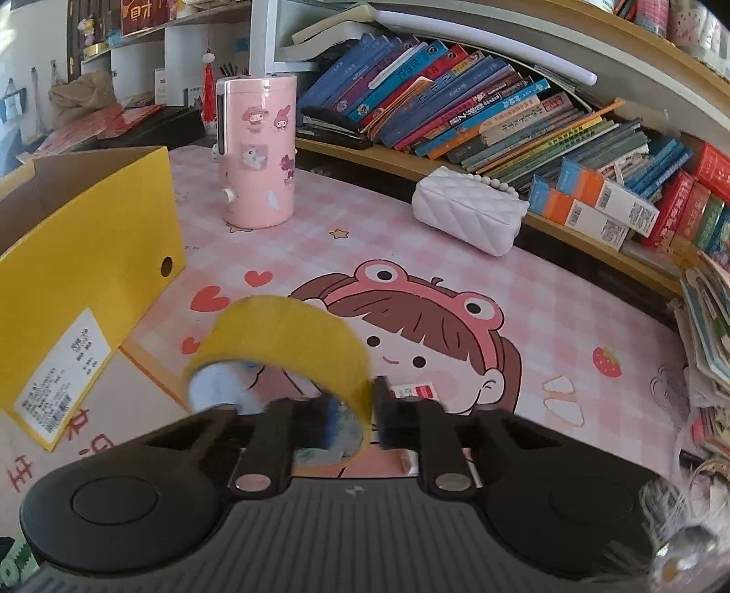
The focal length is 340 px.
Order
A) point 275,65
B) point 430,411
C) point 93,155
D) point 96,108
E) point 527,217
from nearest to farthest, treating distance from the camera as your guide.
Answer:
point 430,411
point 93,155
point 527,217
point 275,65
point 96,108

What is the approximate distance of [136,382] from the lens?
19.7 cm

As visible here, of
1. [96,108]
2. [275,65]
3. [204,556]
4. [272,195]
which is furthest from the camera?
[96,108]

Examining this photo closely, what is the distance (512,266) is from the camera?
1.156 feet

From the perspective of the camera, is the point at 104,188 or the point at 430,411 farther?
the point at 104,188

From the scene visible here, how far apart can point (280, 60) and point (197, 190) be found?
26.2cm

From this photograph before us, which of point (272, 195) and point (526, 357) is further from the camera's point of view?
point (272, 195)

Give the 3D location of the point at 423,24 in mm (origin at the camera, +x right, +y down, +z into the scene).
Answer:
(94, -375, 336)

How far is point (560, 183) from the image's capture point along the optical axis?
0.349 meters

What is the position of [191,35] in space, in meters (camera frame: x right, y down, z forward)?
(-0.420, -0.696, 0.603)

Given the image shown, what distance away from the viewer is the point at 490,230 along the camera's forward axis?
33.2cm

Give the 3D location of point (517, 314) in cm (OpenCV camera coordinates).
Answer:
(15.2, 1.1, 29.2)

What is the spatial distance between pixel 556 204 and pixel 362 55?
36.7cm

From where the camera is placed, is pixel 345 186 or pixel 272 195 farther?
pixel 345 186

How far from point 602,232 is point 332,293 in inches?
14.01

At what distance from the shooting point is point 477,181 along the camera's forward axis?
37.4 centimetres

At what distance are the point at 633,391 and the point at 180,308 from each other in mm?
411

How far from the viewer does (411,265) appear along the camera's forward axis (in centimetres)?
33.1

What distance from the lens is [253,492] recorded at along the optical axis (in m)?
0.051

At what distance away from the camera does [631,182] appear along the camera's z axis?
328 mm

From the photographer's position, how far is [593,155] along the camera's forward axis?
0.341 meters

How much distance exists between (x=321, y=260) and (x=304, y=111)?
357 millimetres

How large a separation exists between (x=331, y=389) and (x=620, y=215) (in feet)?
1.388
